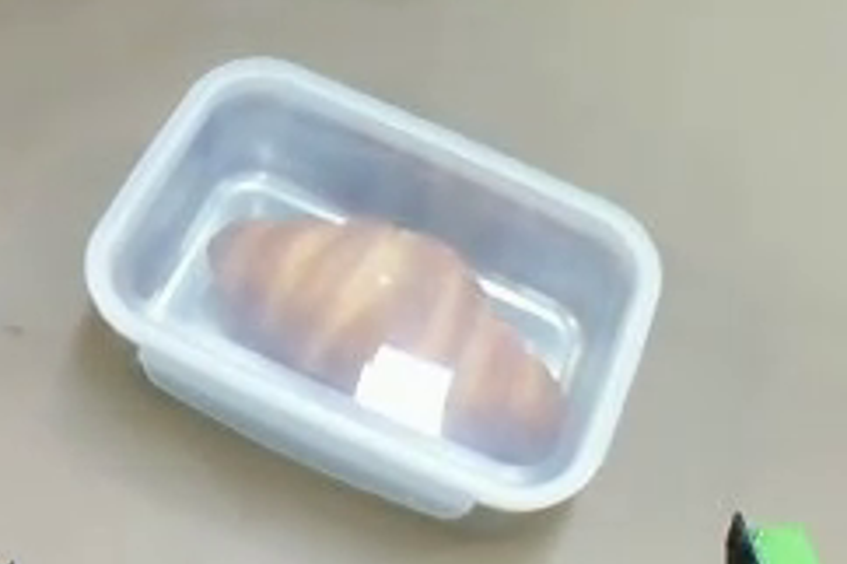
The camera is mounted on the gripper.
**Question:** The container seen at (x=456, y=246): how long?
**Answer:** About 7.7 in

**Question:** How broad is the container seen at (x=456, y=246)?
**Answer:** About 5.3 in

